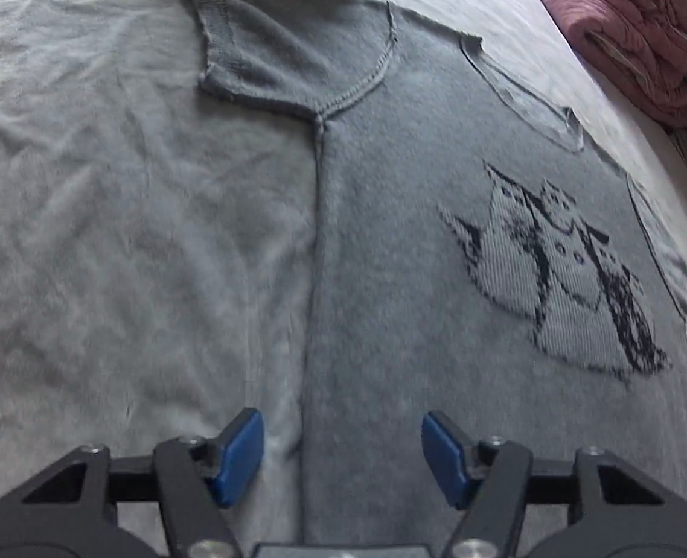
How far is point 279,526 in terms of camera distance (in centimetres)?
13.6

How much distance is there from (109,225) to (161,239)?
0.021 meters

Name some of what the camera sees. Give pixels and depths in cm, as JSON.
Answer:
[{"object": "bed", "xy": [15, 160], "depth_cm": 14.2}, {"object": "grey T-shirt", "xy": [439, 251], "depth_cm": 23.6}]

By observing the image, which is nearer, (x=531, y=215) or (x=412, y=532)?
(x=412, y=532)

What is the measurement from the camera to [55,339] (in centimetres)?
12.7

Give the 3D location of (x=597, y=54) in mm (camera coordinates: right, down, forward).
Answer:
(537, -490, 763)

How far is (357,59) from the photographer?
0.290m

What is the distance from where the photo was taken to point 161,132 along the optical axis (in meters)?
0.184

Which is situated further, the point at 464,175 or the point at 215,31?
the point at 464,175

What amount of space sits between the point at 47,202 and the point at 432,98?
0.874 feet

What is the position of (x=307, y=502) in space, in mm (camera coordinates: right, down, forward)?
(-13, 79, 145)

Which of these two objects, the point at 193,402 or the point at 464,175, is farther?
the point at 464,175

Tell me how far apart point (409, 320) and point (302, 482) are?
0.090 m

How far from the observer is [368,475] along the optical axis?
161 mm

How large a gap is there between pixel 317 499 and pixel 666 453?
30.8 centimetres

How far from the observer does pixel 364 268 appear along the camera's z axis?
8.14 inches

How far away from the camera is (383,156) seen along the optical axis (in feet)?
0.826

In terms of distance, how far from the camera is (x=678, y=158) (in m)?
0.819
